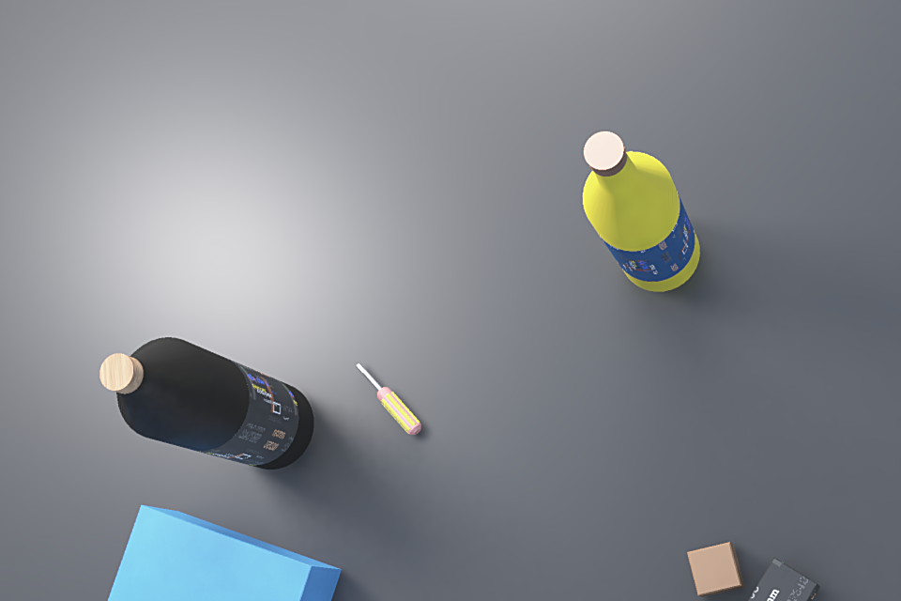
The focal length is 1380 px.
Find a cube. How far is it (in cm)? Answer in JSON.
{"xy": [715, 569], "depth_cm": 120.0}
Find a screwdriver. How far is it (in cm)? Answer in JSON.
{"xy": [393, 405], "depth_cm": 134.2}
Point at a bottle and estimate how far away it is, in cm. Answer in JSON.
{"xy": [639, 214], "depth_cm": 111.1}
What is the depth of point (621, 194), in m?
1.090
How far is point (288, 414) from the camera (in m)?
1.316
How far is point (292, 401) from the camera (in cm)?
133.4
